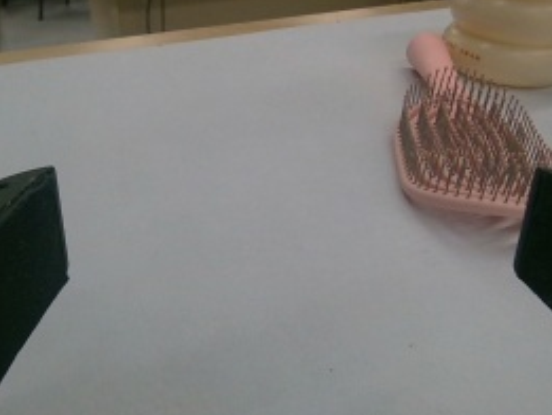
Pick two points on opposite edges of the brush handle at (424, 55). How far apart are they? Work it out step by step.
Actual size ≈ 3.1 cm
Edges: (410, 63), (446, 44)
Size in pixels = sqrt((446 - 410)^2 + (63 - 44)^2) = 41 px
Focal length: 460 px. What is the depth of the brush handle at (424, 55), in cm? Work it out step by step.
Depth = focal length * actual size / size in pixels = 460 * 3.1 / 41 = 34.8 cm
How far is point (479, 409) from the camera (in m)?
0.144
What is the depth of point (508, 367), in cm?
15.7
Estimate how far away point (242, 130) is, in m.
0.293
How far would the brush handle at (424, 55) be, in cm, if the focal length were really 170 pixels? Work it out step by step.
Depth = focal length * actual size / size in pixels = 170 * 3.1 / 41 = 12.9 cm
